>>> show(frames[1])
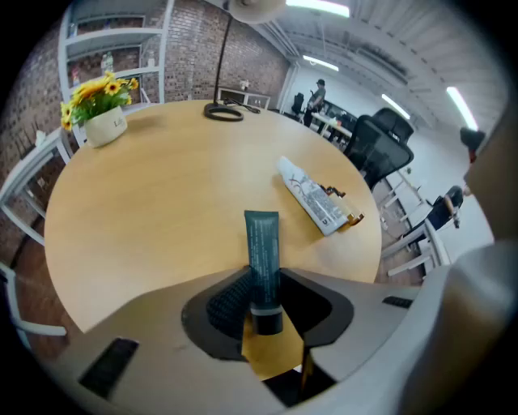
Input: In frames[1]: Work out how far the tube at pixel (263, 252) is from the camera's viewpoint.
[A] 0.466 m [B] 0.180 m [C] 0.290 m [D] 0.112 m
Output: D
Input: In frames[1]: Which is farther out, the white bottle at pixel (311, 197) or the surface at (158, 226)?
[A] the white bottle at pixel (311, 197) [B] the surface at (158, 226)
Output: A
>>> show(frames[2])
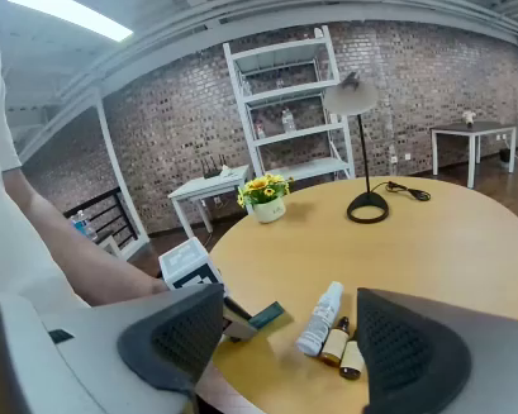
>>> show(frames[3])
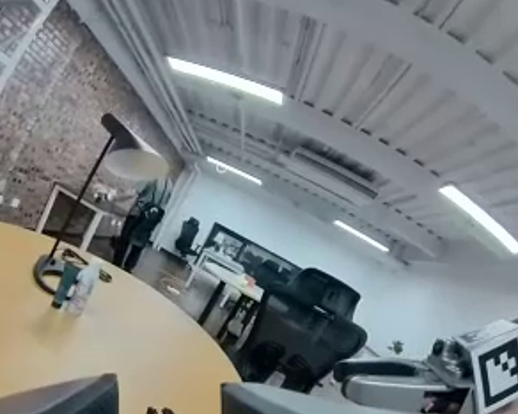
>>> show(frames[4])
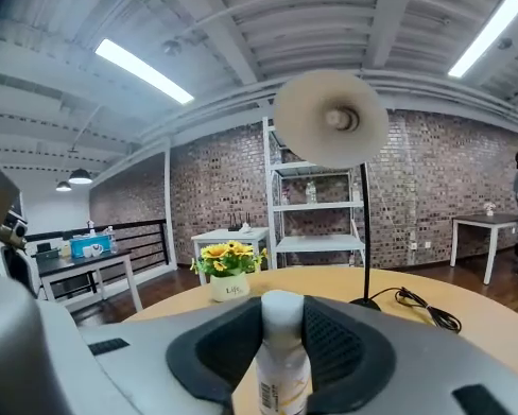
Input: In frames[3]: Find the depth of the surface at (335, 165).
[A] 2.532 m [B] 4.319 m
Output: B
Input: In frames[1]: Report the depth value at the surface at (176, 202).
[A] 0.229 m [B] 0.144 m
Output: B
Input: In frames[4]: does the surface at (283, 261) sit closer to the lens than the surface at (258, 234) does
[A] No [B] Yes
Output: A
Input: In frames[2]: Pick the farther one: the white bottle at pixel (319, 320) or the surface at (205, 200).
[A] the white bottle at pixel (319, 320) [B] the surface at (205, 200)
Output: B
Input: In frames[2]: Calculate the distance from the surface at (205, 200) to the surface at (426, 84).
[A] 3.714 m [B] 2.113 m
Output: A
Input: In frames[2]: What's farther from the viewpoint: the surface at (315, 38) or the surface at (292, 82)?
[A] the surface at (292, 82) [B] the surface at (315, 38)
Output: A
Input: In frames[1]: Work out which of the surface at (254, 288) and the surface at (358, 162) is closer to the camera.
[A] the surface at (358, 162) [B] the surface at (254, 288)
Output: B
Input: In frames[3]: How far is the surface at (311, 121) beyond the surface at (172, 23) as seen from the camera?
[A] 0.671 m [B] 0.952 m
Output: A
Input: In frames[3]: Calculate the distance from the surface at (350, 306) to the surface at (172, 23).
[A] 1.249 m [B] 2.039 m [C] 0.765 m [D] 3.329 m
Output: D
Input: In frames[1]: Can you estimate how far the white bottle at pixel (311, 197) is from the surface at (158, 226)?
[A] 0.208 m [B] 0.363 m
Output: A
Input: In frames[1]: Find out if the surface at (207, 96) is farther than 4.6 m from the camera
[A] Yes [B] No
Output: B
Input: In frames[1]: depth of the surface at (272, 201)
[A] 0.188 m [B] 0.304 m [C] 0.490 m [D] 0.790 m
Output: A
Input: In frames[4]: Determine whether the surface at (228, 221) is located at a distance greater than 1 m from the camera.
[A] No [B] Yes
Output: B
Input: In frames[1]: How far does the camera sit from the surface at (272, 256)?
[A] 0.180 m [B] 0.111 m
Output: B
